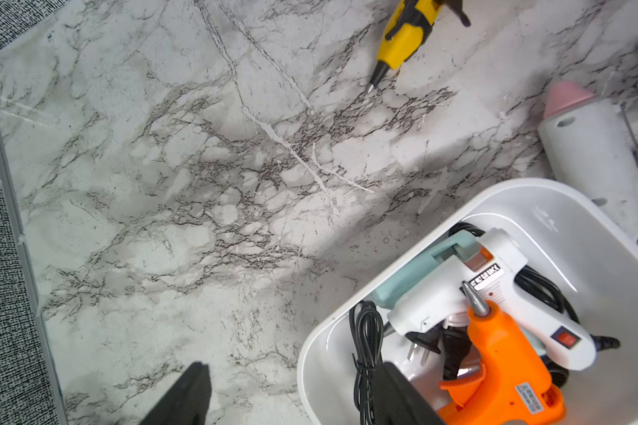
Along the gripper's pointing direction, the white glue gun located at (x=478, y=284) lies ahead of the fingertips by 8.8 centimetres.
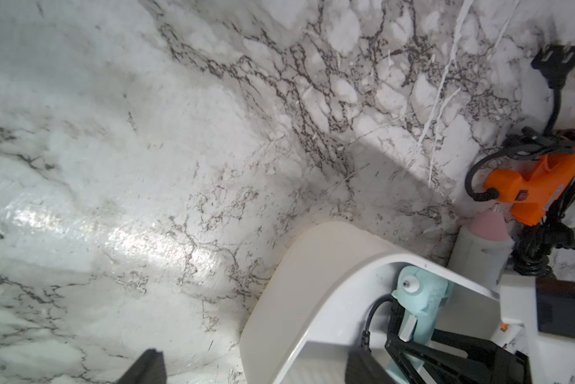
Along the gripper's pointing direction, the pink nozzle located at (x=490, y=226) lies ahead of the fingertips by 16.9 centimetres.
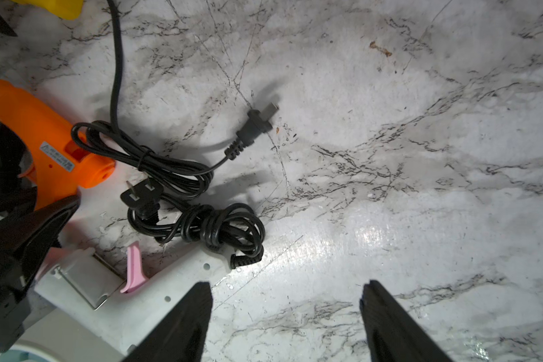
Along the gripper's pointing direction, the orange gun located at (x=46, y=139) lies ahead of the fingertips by 10.7 centimetres.
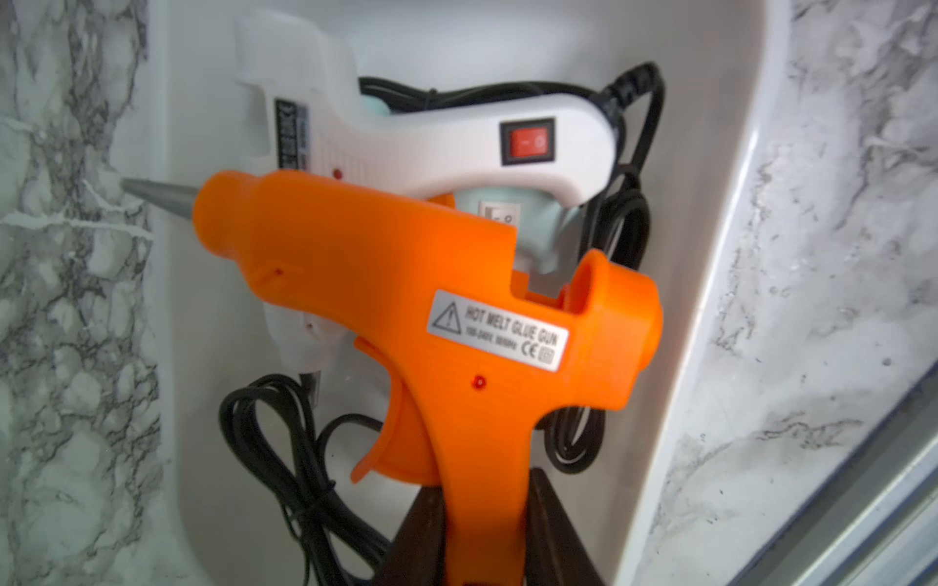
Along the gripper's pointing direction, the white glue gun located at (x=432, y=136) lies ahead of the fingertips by 3.5 centimetres.
